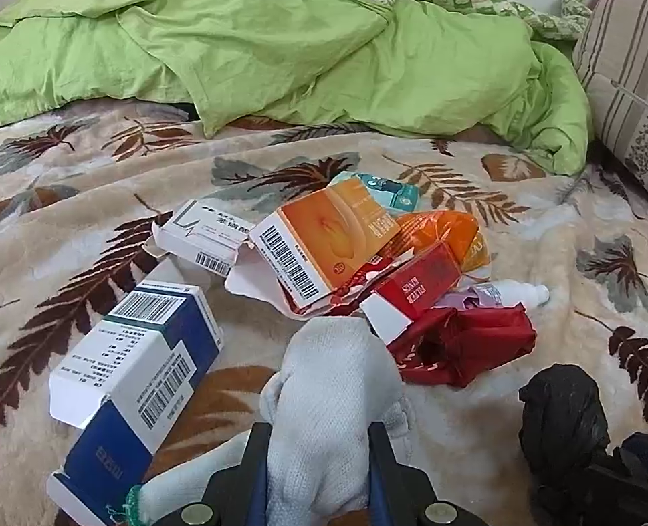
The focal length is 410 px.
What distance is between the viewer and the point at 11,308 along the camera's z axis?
0.193 meters

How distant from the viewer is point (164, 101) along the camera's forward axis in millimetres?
486

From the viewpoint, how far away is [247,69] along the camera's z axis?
0.484 meters

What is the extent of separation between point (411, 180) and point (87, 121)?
0.422 meters

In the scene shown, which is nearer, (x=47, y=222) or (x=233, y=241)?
(x=233, y=241)

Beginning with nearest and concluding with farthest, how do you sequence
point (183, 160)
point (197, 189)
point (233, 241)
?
point (233, 241) → point (197, 189) → point (183, 160)

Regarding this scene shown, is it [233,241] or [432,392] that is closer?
[432,392]

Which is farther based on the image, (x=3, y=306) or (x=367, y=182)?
(x=367, y=182)

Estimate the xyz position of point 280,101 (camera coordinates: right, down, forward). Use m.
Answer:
(-0.058, -0.223, 0.533)

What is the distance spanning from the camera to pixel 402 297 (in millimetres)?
179

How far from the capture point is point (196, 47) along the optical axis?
0.457 meters

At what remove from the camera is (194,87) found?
1.485 feet

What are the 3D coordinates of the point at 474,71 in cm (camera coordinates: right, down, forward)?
(23.5, -31.3, 57.7)

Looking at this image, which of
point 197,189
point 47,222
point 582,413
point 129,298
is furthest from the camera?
point 197,189

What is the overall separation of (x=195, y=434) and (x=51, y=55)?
1.895ft

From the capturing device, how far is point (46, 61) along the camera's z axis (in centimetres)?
44.0

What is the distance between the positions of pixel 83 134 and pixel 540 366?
54.2 centimetres

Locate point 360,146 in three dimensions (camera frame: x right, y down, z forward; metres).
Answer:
(0.045, -0.146, 0.496)

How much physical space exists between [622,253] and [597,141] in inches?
17.31

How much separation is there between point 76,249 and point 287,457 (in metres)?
0.237

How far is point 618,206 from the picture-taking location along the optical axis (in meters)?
0.511

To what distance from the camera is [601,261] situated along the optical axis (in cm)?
35.7

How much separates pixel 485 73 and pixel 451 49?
0.218 feet
